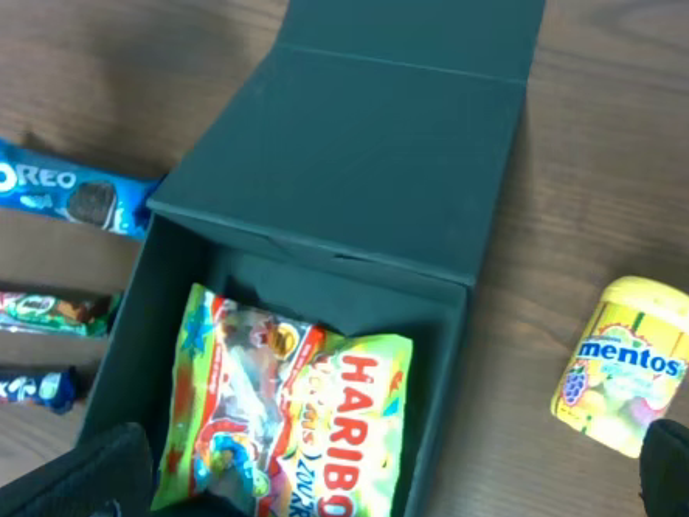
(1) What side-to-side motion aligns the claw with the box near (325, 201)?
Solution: left by 3.9 centimetres
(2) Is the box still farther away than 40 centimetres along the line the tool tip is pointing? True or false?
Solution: false
